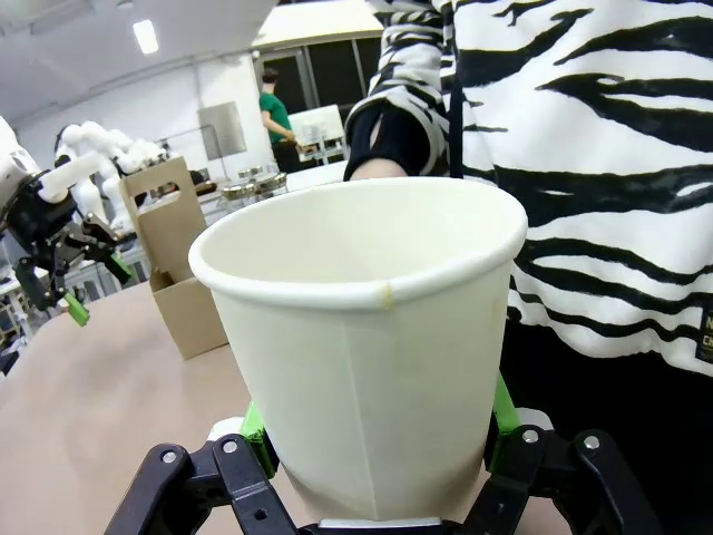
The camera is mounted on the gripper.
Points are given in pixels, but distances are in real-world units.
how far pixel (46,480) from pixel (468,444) 401mm.
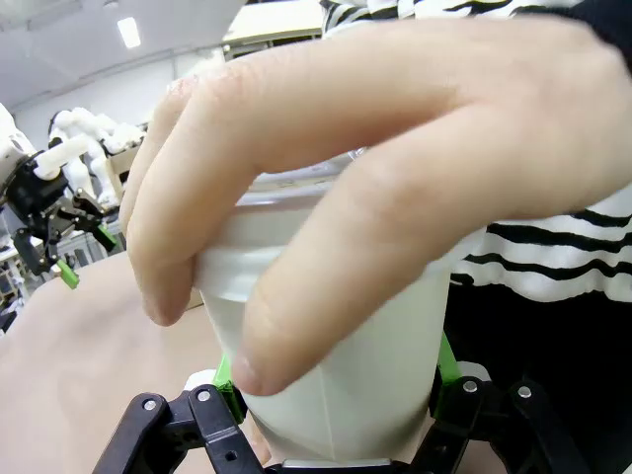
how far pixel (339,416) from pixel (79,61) 5310mm.
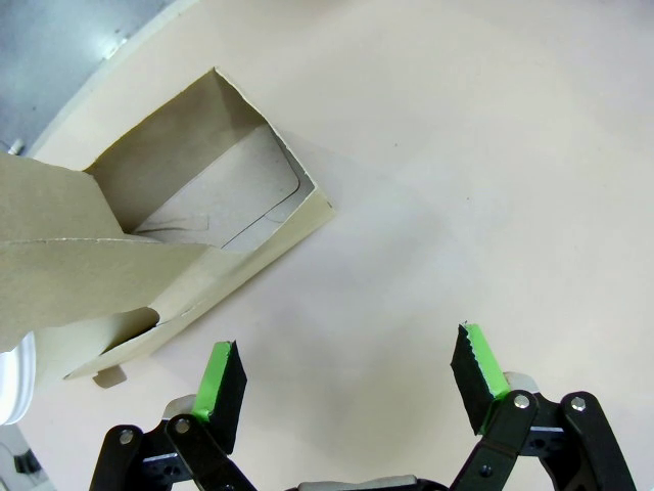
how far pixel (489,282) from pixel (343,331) 101mm.
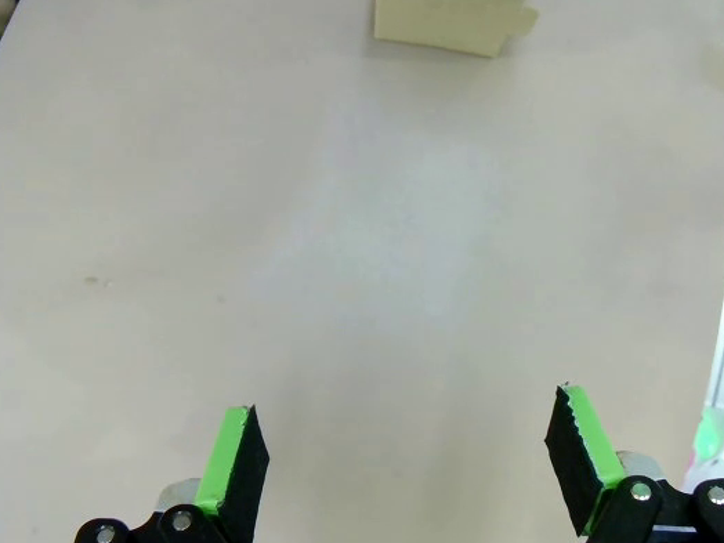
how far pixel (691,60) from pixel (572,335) 248mm.
